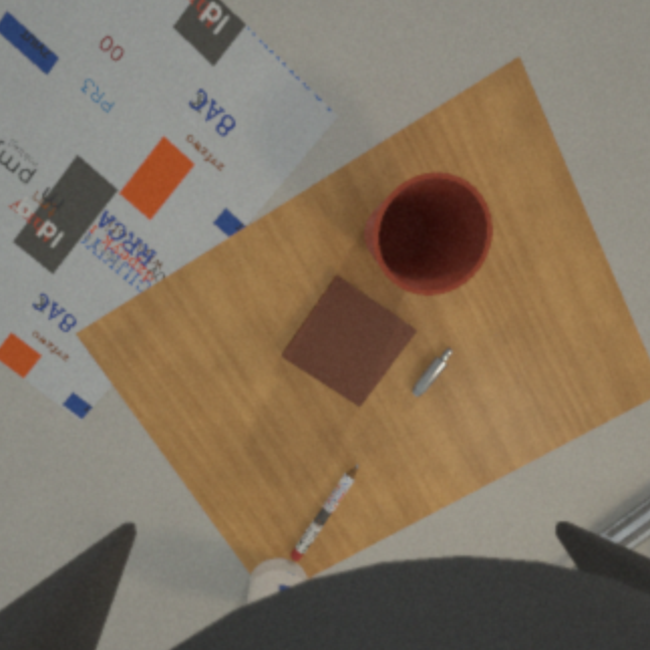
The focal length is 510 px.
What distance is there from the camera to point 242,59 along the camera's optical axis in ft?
1.13

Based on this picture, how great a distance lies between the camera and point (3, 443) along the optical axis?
37.7 centimetres

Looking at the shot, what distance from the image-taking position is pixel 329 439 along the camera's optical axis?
1.315ft

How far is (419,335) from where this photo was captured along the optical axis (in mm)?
391

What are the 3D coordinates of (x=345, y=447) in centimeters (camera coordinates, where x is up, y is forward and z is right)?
(-10.1, 40.4, 1.3)

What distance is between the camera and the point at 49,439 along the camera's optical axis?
0.38 m

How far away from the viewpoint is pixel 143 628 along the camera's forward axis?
42.0cm

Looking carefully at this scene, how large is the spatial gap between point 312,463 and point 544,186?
269 millimetres

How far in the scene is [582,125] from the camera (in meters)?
0.37

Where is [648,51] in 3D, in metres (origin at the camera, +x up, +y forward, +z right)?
(0.181, 0.369, 0.214)

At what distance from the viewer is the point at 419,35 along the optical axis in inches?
13.89
